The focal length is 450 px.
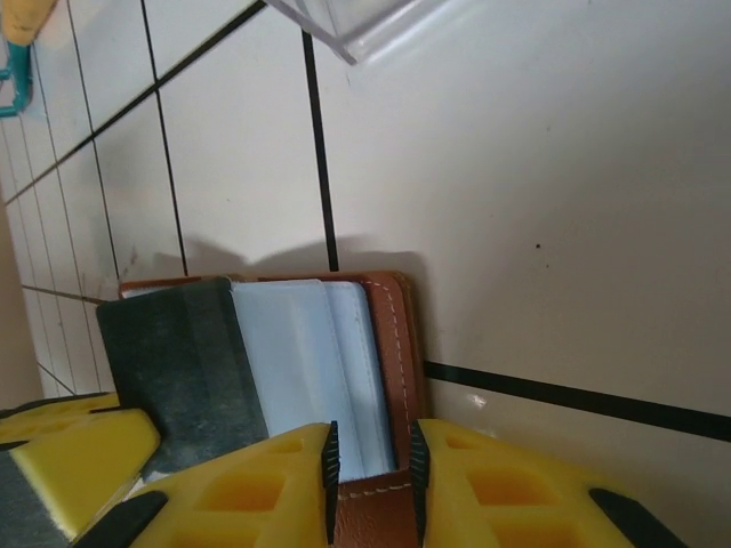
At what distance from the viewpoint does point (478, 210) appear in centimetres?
8.9

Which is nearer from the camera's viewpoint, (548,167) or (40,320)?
(548,167)

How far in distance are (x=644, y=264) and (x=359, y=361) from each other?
0.06 meters

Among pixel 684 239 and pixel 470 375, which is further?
pixel 470 375

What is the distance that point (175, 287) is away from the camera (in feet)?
0.52

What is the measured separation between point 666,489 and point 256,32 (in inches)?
5.74

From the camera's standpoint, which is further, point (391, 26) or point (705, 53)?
point (391, 26)

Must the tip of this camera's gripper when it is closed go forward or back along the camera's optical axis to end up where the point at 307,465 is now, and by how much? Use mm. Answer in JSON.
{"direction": "back", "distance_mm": 22}

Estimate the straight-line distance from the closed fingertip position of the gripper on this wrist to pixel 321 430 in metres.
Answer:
0.01

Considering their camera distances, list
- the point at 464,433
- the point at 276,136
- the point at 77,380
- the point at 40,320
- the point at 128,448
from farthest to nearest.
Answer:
the point at 40,320 → the point at 77,380 → the point at 128,448 → the point at 276,136 → the point at 464,433

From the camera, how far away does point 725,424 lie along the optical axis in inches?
2.60

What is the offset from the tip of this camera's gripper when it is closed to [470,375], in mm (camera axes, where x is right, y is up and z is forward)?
(21, 14, 4)

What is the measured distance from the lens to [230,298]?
5.70 inches

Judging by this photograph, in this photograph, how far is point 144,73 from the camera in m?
0.19

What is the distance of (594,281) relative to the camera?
0.248ft

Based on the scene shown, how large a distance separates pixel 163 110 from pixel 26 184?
34.1 centimetres

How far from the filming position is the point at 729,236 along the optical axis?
0.06 meters

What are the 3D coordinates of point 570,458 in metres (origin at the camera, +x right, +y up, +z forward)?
(0.039, -0.034, 0.084)

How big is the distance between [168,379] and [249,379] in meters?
0.04

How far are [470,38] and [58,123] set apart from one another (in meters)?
0.32

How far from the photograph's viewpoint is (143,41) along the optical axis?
7.35 inches

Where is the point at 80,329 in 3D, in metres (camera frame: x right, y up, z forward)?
(-0.232, -0.041, 0.364)

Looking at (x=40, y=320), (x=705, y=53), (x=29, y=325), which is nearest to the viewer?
(x=705, y=53)

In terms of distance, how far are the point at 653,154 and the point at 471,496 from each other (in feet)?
0.18

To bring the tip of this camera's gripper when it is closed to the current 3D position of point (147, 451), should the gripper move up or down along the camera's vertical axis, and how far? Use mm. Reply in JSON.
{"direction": "down", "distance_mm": 27}

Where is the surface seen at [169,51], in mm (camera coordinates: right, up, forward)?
(-75, 87, 172)

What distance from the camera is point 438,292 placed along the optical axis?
100mm
